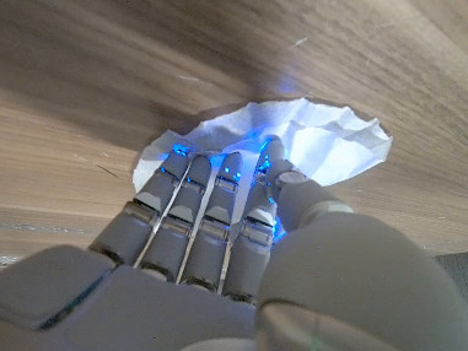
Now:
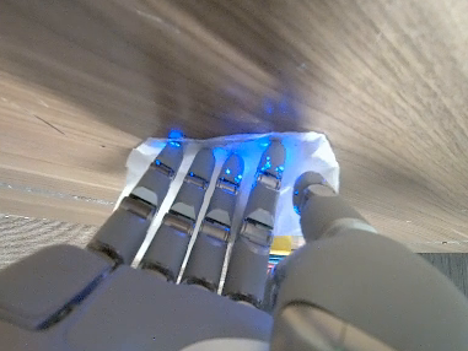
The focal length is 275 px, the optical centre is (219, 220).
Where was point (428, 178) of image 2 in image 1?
[447, 171]
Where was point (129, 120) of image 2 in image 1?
hidden
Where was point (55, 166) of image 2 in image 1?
[106, 206]
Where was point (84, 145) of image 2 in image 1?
[131, 184]
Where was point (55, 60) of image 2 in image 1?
[117, 120]
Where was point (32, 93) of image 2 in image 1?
[96, 147]
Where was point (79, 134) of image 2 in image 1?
[128, 175]
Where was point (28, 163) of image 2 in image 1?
[84, 207]
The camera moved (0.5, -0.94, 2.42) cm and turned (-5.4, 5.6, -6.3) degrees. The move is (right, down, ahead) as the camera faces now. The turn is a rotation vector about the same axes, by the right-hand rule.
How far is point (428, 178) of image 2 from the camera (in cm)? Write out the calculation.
In image 1: (447, 171)
Lens distortion: small
Corrected for the turn = (447, 171) rotated by (5.4, -5.6, 6.3) degrees = (413, 171)
Shift in x = 413 - 428 = -15 px
Pixels from centre = 413 - 219 = 194 px
Depth = (focal length * move right - pixels from centre * move ahead) / shift = (275 * 0.5 - 194 * 2.42) / (-15) = (137.5 - 469.48) / (-15) = -331.98 / (-15) = 22.1 cm
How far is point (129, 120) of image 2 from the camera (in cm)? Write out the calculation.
In image 1: hidden, so can't triangulate
Depth ≈ 15.8 cm
